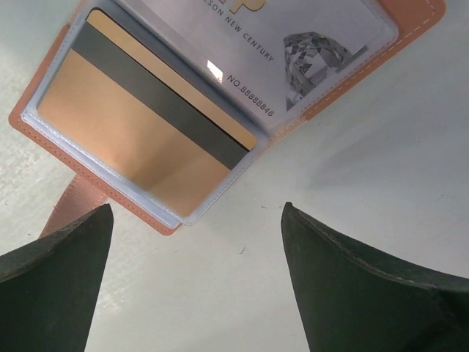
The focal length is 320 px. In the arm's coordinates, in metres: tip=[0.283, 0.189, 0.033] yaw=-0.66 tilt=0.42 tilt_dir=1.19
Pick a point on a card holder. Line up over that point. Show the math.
Card holder: pixel (171, 157)
Where the gripper would land: (197, 203)
Gap right in the image ~ -0.012 m
Gap up in the image ~ 0.024 m
Image right, in the arm's axes = (cos(yaw), sin(yaw)) = (cos(-0.66), sin(-0.66)) = (0.790, -0.613)
Image up, in the arm's axes = (-sin(yaw), cos(yaw)) = (0.613, 0.790)
Move = gap right * image right + gap up * image up = -0.012 * (0.790, -0.613) + 0.024 * (0.613, 0.790) = (0.005, 0.026) m
Goal = tip + move = (0.283, 0.189) + (0.005, 0.026) = (0.288, 0.215) m
Length of the move = sqrt(0.005**2 + 0.026**2) = 0.026 m
Lined up to begin with (within 0.02 m)? 0.026 >= 0.02, so no
